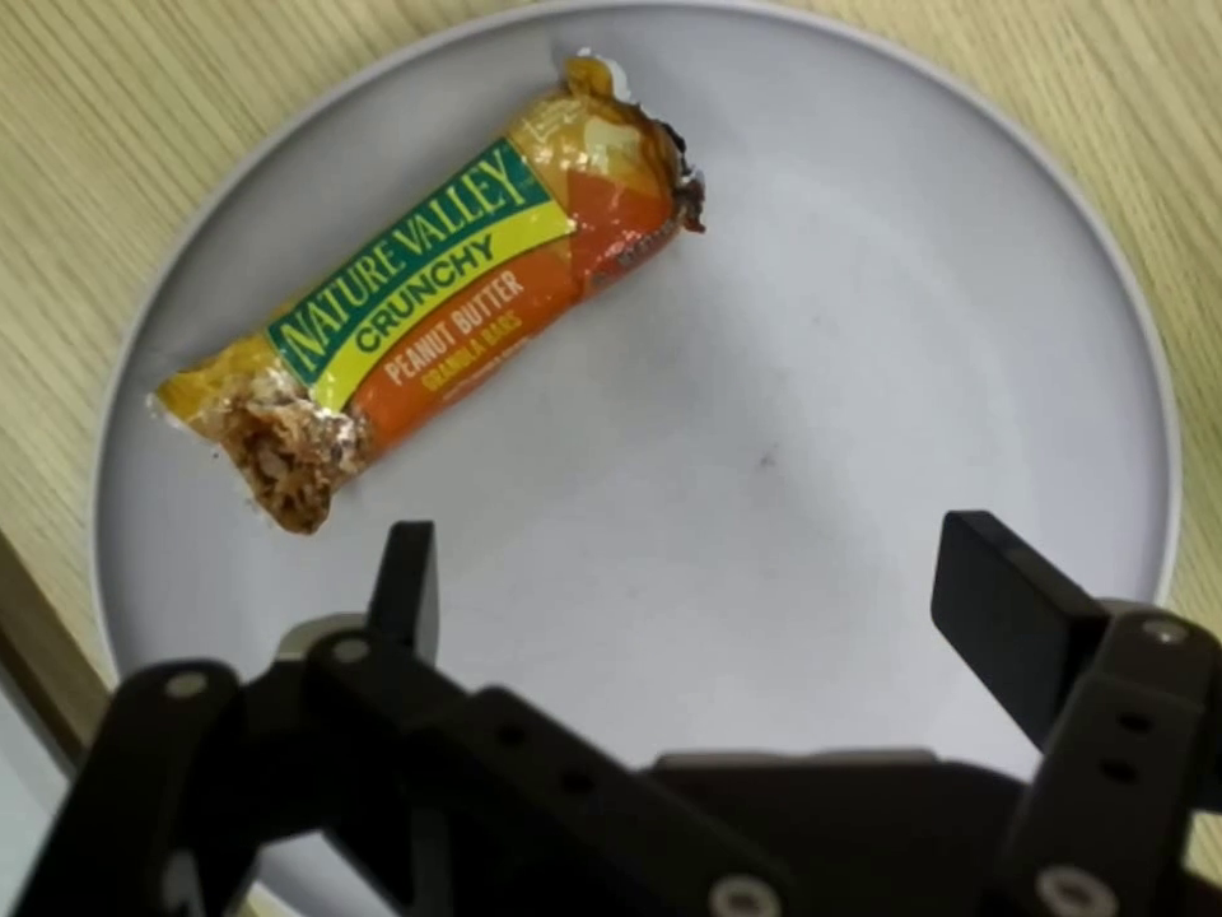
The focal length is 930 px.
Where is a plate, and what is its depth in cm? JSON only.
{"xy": [875, 361], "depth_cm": 22.7}
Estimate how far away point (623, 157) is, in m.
0.19
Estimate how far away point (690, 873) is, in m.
0.07
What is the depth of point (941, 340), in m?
0.23
